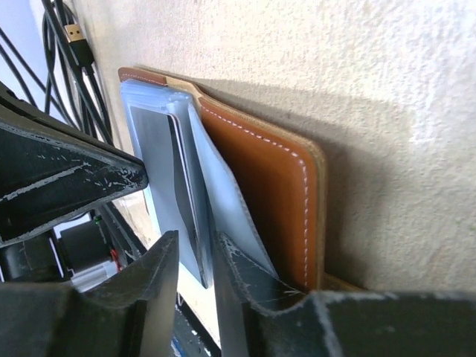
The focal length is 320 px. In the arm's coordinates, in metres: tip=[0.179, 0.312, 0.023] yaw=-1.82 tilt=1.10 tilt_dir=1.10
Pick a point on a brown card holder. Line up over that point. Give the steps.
Brown card holder: at (274, 160)
Spot straight below the gripper: (196, 239)
Error right in the image ≈ 0.035 m
Error up in the image ≈ 0.060 m
Image right, in the arm's axes = (cos(yaw), sin(yaw)) = (cos(-1.82), sin(-1.82)) = (-0.247, -0.969)
Image up, in the arm's axes = (-sin(yaw), cos(yaw)) = (0.969, -0.247)
Move = error right * image right + error up * image up = 0.035 * (-0.247, -0.969) + 0.060 * (0.969, -0.247) = (0.049, -0.049) m
Target = tip + move = (0.179, 0.312) + (0.049, -0.049) = (0.228, 0.263) m
Length of the move = sqrt(0.049^2 + (-0.049)^2) = 0.069 m
Lined up to begin with (within 0.02 m)? 0.069 >= 0.02, so no
